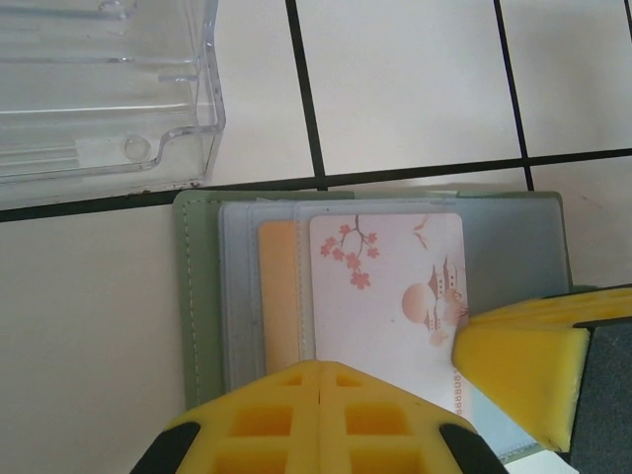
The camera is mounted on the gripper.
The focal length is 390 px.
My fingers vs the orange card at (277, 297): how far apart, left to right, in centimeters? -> left by 1.2cm
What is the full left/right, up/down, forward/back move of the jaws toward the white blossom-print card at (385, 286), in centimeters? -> right by 2.1cm; up by 0.4cm; forward by 3.5cm
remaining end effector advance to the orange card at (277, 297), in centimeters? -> 2.3cm
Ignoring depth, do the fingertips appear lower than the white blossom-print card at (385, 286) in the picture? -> yes
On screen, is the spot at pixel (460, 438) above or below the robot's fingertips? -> below
